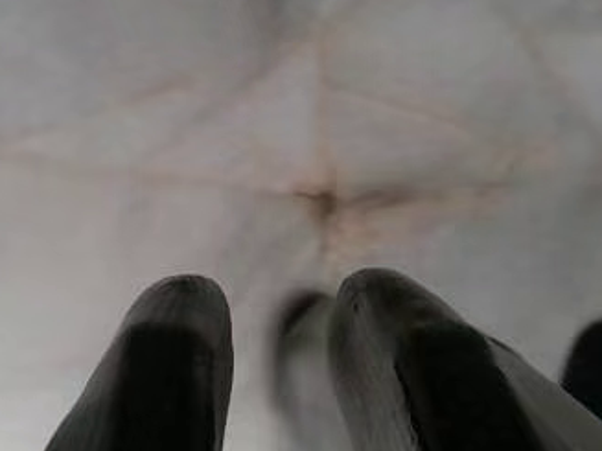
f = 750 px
Between the spot at pixel <131, 323> and the spot at pixel <540, 227>, the nearer to the camera turns out to be the spot at pixel <131, 323>.
The camera depth at the spot at pixel <409, 238> is 0.658 m.
The photo places the spot at pixel <302, 212> at a depth of 0.655 m.
The camera's distance to the spot at pixel <188, 172> comes out to 0.652 m.
From the viewpoint of this photo, the spot at pixel <328, 11> is 0.666 m away.
From the lens, the spot at pixel <474, 161> is about 0.665 m away.
